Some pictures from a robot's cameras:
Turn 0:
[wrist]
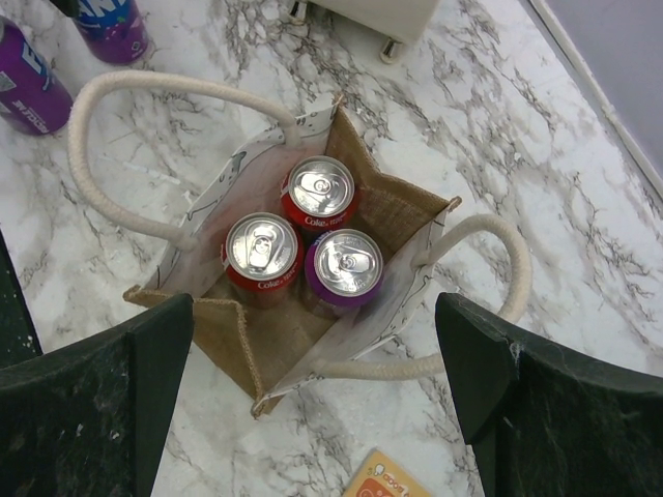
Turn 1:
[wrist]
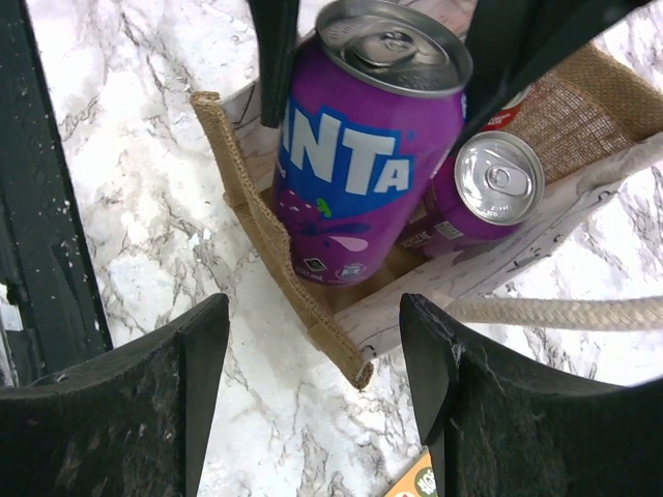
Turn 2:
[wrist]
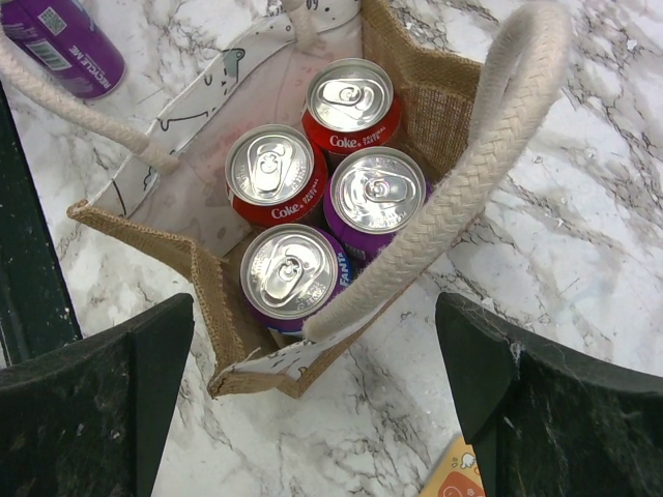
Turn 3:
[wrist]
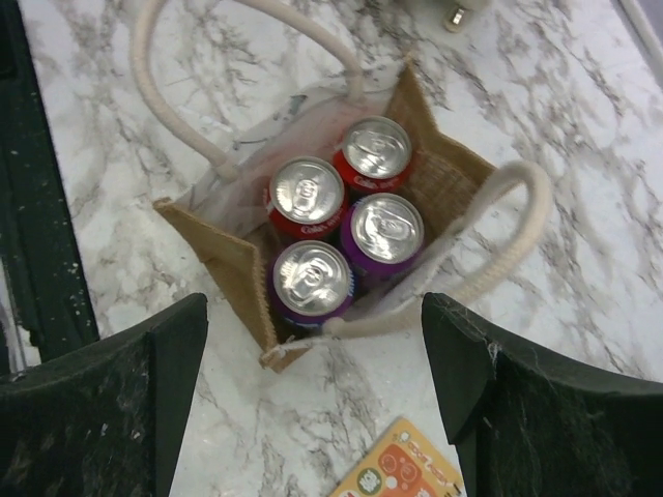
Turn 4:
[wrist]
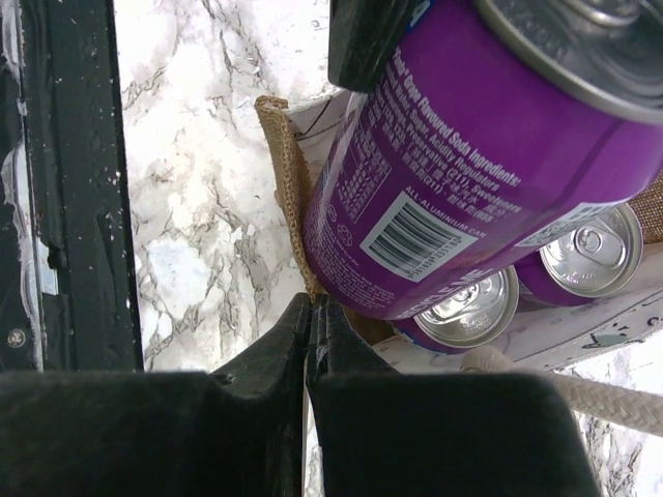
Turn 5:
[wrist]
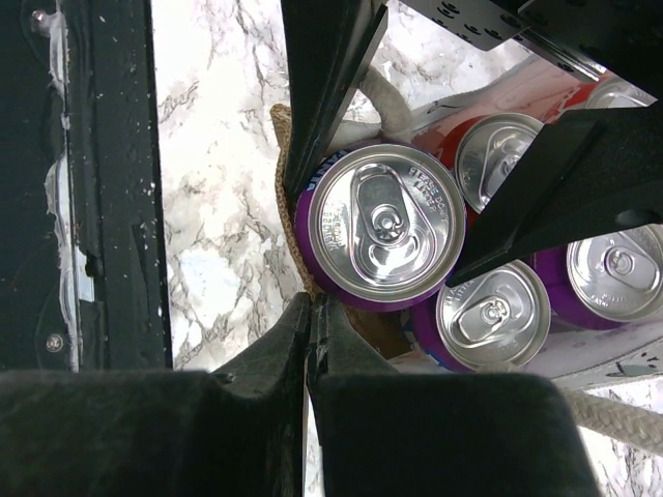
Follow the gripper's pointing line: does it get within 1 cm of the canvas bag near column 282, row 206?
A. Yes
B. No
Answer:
B
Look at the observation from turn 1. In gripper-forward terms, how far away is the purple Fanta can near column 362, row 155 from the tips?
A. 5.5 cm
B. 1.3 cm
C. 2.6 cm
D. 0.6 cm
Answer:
C
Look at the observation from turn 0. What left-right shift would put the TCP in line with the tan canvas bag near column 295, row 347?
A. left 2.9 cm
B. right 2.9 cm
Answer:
A
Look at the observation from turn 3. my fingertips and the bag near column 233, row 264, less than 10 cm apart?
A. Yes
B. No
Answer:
B
